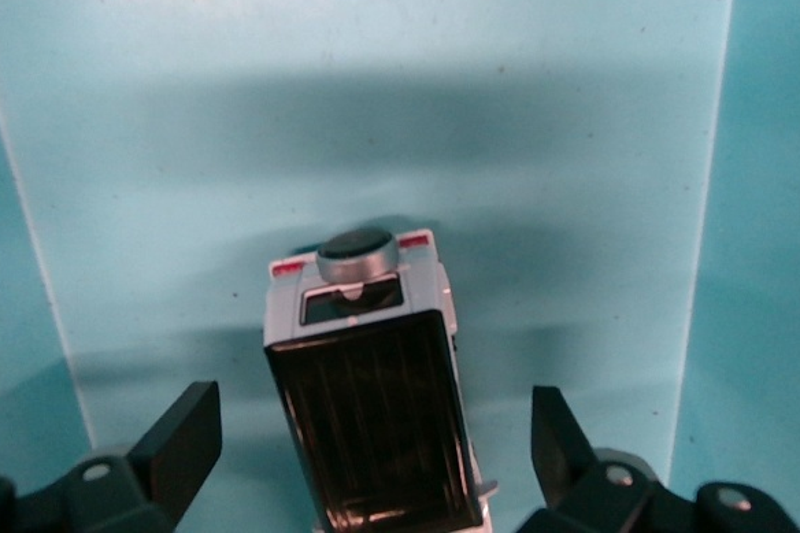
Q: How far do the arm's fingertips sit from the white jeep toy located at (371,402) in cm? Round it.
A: 3
